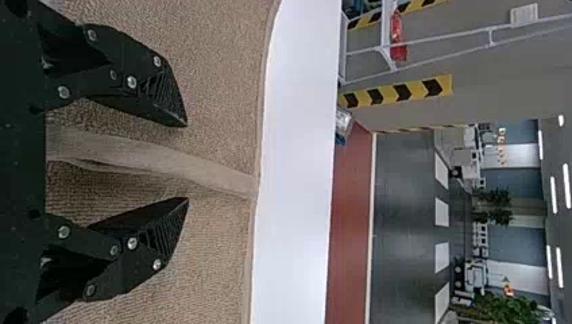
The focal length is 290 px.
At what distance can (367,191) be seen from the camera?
2933 mm

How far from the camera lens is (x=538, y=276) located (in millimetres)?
10218

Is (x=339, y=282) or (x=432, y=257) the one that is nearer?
(x=339, y=282)

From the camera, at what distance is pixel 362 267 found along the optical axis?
9.102ft

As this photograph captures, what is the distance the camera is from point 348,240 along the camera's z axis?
2555mm

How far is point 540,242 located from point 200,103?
545.63 inches

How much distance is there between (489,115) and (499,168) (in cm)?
1136.1

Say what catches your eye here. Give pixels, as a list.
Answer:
- band (181,166)

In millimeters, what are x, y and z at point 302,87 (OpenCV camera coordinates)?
(15, -92, 364)

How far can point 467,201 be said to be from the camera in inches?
418.23

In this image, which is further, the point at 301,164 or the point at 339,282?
the point at 339,282

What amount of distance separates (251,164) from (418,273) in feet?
16.439

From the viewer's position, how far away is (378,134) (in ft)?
10.640

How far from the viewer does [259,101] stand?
27.6 cm

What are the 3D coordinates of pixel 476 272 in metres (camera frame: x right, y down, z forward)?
(4.769, 2.844, 7.422)

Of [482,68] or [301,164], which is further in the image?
[482,68]

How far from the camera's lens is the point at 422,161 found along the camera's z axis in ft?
16.382

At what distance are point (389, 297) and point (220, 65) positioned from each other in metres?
3.723
